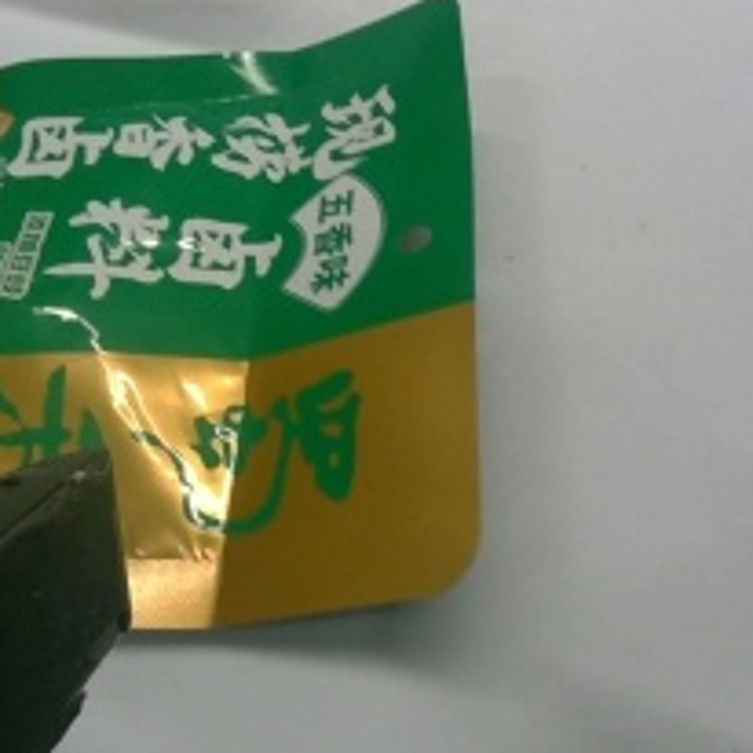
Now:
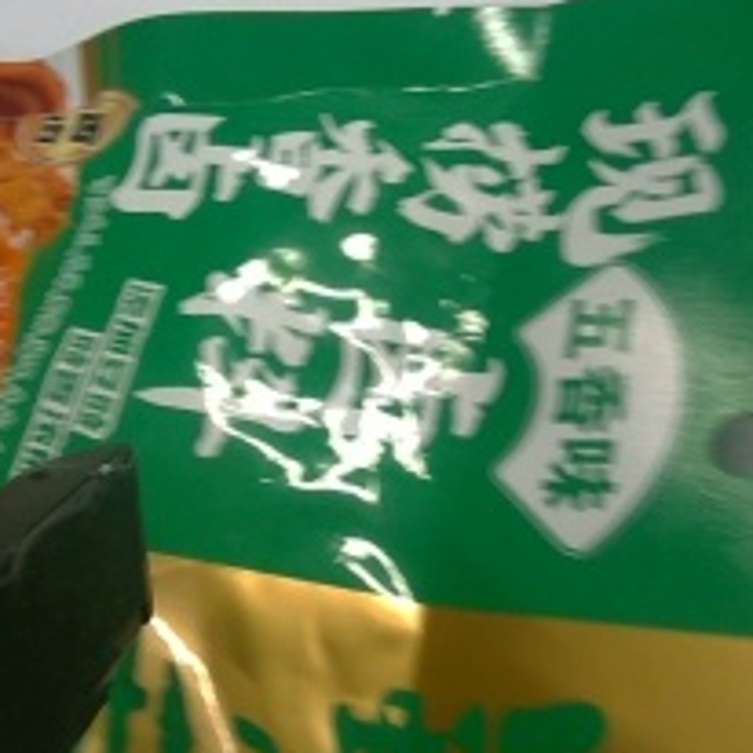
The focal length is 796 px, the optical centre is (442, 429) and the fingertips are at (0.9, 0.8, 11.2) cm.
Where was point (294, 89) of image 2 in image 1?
[130, 103]
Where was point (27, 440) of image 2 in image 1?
out of view
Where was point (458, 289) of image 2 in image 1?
[252, 200]
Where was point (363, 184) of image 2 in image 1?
[185, 148]
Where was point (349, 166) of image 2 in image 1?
[175, 139]
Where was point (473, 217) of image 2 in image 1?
[257, 164]
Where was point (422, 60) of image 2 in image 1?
[216, 83]
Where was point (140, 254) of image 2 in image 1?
[33, 198]
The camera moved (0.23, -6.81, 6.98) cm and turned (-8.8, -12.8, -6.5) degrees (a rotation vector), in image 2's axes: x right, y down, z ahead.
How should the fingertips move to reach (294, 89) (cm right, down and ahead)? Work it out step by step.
Match in image 1: (130, 103)
Lens distortion: small
Corrected for the turn = (130, 103) rotated by (8.8, 12.8, 6.5) degrees = (351, -52)
Disparity in y = -52 - 89 = -141 px
Pixels from centre = -52 - 429 = -481 px
Depth = (focal length * move down - pixels from centre * move ahead) / disparity = (796 * (-6.81) - (-481) * 6.98) / (-141) = (-5420.76 - (-3357.38)) / (-141) = -2063.38 / (-141) = 14.6 cm
Right of the camera = (x - centre x) * depth / focal length = (294 - 442) * 14.6 / 796 = -2.7 cm
Down from the camera = (y - centre y) * depth / focal length = (89 - 429) * 14.6 / 796 = -6.2 cm
From the fingertips = (right, down, depth) - fingertips = (-2.7, -6.2, 14.6) - (0.9, 0.8, 11.2) = (-3.6, -7.0, 3.4) cm
Would the fingertips close on that exact spot? no
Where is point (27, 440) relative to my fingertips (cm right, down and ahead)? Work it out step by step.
Match in image 1: out of view, so can't triangulate
Estimated depth: about 12.3 cm
Right of the camera = (x - centre x) * depth / focal length = (27 - 442) * 12.3 / 796 = -6.4 cm
Down from the camera = (y - centre y) * depth / focal length = (440 - 429) * 12.3 / 796 = 0.2 cm
From the fingertips = (right, down, depth) - fingertips = (-6.4, 0.2, 12.3) - (0.9, 0.8, 11.2) = (-7.3, -0.6, 1.1) cm
Would the fingertips close on that exact spot? no
